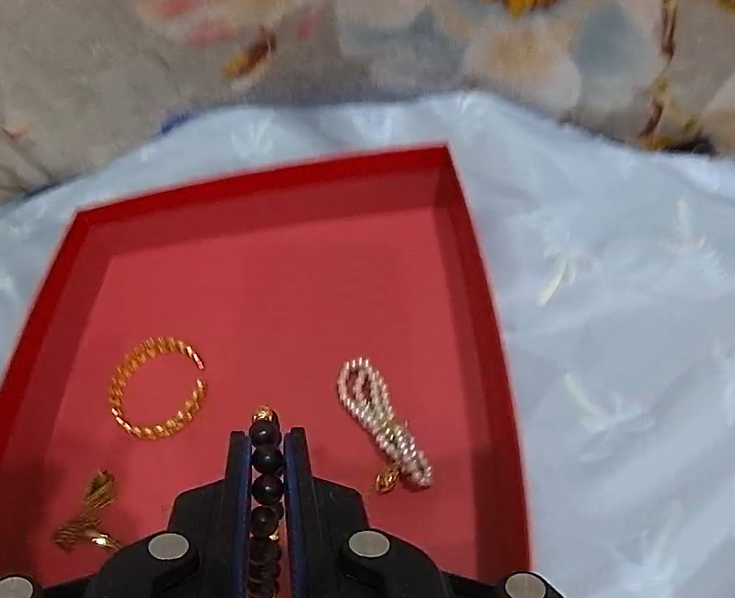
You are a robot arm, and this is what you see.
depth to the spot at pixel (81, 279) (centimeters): 28.5
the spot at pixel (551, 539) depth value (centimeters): 18.5
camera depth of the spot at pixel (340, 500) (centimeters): 8.5
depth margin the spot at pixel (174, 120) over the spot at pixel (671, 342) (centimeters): 15.8
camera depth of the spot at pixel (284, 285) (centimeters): 28.4
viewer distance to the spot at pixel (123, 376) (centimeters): 25.6
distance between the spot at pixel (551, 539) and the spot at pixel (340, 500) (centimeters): 14.6
